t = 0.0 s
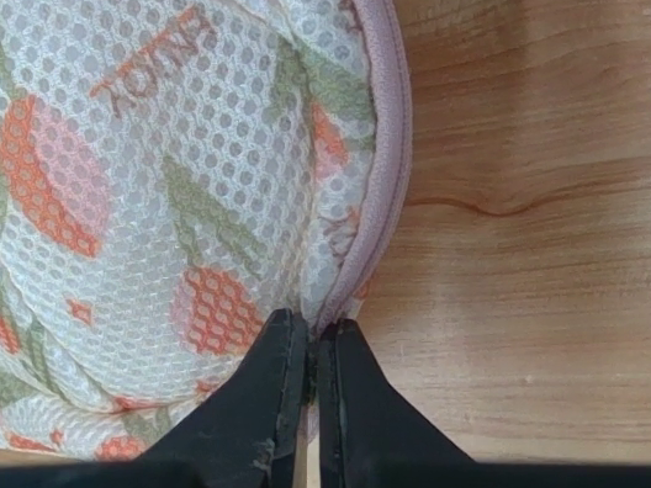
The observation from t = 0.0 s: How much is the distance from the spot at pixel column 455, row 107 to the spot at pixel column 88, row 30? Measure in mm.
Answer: 75 millimeters
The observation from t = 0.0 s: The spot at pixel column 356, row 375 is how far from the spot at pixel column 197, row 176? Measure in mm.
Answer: 48 millimeters
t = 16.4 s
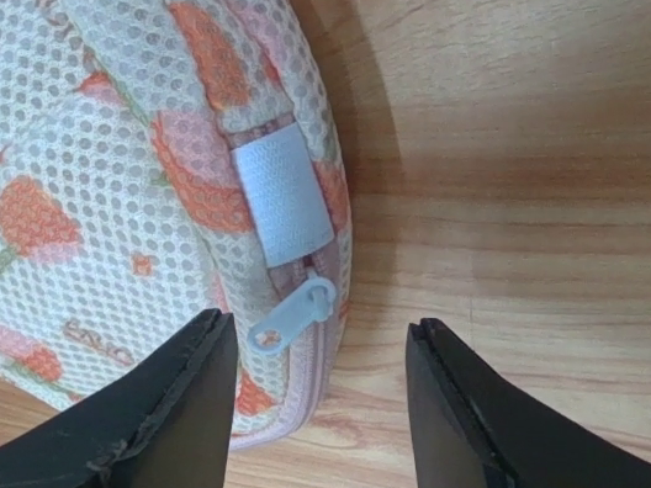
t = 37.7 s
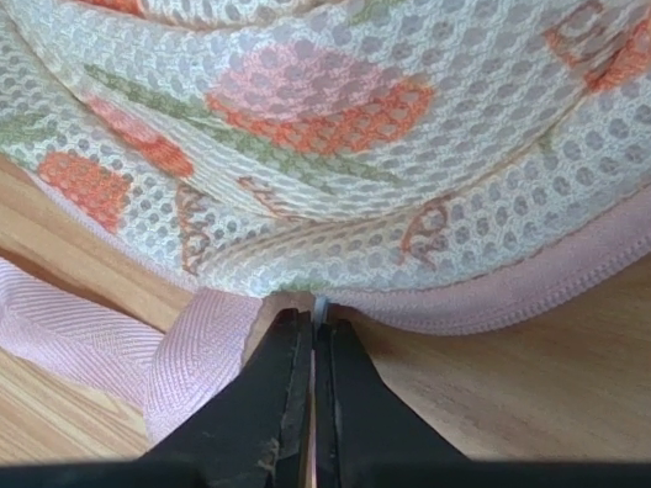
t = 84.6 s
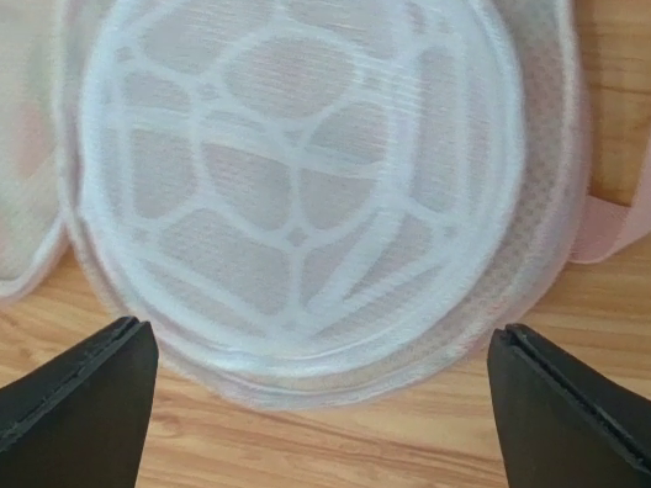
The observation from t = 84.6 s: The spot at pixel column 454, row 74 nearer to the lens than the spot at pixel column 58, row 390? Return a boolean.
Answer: false
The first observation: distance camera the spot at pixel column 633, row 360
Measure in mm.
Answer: 168 millimeters
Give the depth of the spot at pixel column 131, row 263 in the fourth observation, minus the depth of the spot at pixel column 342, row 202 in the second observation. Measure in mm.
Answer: 118 millimeters
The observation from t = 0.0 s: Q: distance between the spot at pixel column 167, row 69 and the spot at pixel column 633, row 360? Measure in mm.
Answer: 112 millimeters
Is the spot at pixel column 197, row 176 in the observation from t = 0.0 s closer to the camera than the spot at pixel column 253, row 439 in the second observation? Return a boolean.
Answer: true
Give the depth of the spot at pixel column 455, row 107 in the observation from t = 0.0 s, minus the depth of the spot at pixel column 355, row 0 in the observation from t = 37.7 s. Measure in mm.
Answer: 68 millimeters
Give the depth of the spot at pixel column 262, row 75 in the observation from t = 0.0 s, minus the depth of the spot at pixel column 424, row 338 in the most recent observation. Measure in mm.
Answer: -104 millimeters
